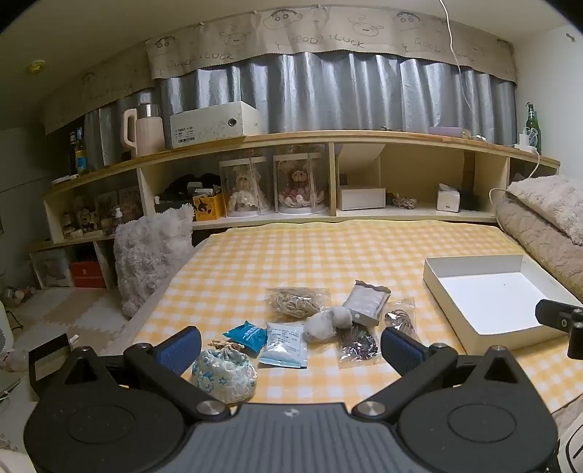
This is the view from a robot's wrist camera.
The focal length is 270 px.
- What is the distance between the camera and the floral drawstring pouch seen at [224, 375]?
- about 12.3 inches
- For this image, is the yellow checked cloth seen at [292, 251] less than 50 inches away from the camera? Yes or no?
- yes
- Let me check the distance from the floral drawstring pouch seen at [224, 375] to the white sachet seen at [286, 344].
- about 4.5 inches
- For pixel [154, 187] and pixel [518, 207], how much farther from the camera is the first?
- about 9.8 inches
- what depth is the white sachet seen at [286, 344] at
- about 15.6 inches
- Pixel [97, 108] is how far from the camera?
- about 39.0 inches
